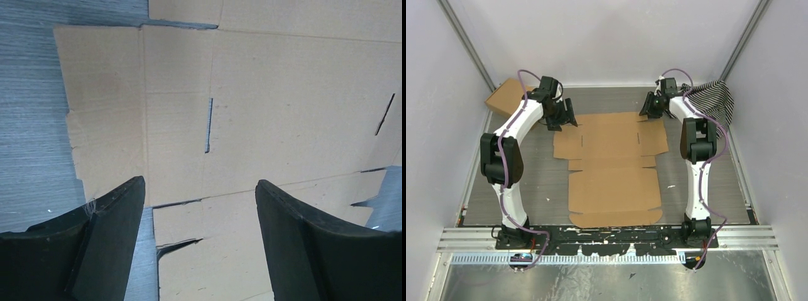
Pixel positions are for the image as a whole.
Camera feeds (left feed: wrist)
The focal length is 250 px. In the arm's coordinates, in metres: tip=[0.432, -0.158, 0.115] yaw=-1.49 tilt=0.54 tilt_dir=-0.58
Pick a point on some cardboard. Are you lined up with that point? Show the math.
Cardboard: at (251, 94)
Going straight down, the gripper lands at: (162, 124)
Error right in the image ~ 0.092 m
Error up in the image ~ 0.023 m
Image right, in the arm's axes = (cos(yaw), sin(yaw)) = (cos(-1.49), sin(-1.49)) = (0.081, -0.997)
Image up, in the arm's axes = (-sin(yaw), cos(yaw)) = (0.997, 0.081)
Move = error right * image right + error up * image up = 0.092 * (0.081, -0.997) + 0.023 * (0.997, 0.081) = (0.030, -0.090) m
Target = tip + move = (0.432, -0.158) + (0.030, -0.090) = (0.462, -0.248) m
Length of the move = sqrt(0.030**2 + (-0.090)**2) = 0.095 m
Lined up (within 0.02 m)? 0.095 >= 0.02, so no
